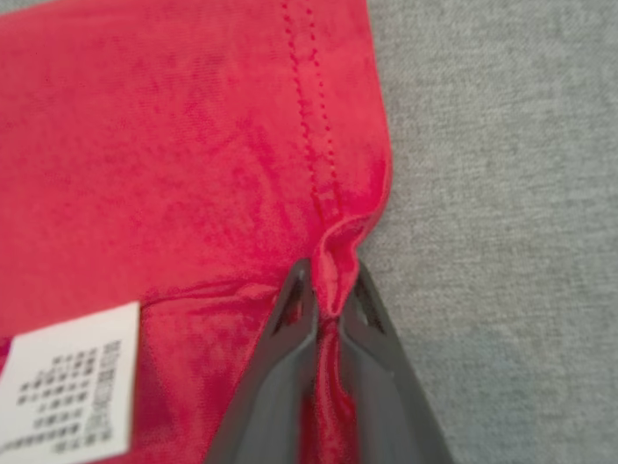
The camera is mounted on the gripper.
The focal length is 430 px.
### Given 5.4 cm, is pixel [251, 233] nearer the camera than that?
No.

### From the stitched hem @ [311, 96], how far is pixel [432, 118] in centimetres?
2.8 cm.

### The stitched hem @ [311, 96] is how far from the camera in centimetres?
9.5 cm.

### Find the distance between pixel [110, 298] and the camera. Use centimetres.
9.7 cm.

### Tell me the distance from the camera to pixel [600, 414]. Use centimetres.
8.6 cm.

### camera to pixel [432, 118] distance pls
Use centimetres.
9.7 cm.

### Tell me the distance from the viewpoint to pixel [284, 17]. Use centimetres.
9.7 cm.

### Find the depth of pixel [330, 149]. Use centimetres.
9.4 cm.

